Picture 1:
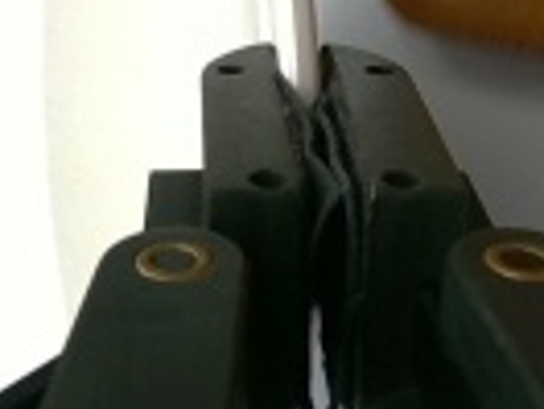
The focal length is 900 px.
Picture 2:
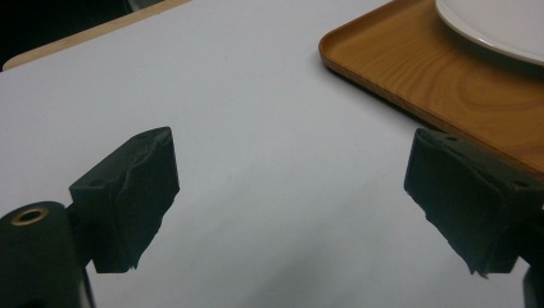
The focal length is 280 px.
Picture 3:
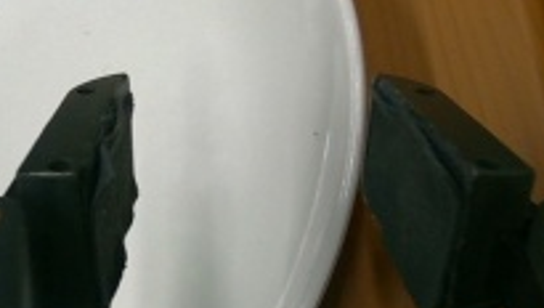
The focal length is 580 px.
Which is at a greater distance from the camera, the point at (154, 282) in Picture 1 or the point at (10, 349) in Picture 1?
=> The point at (10, 349) in Picture 1, it's more distant.
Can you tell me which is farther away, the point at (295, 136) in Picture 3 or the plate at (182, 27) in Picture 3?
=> The farther one is the plate at (182, 27) in Picture 3.
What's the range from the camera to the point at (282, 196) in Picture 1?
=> Roughly 3.5 inches from the viewpoint.
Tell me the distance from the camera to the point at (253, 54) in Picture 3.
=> Looks like 5.9 inches.
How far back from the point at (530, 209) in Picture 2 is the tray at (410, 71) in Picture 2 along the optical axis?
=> The tray at (410, 71) in Picture 2 is farther by 5.9 inches.
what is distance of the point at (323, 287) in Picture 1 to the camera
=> Maybe 3.8 inches.
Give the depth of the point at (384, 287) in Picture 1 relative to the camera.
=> 3.5 inches, roughly.
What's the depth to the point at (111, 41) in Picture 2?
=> Estimated at 12.8 inches.
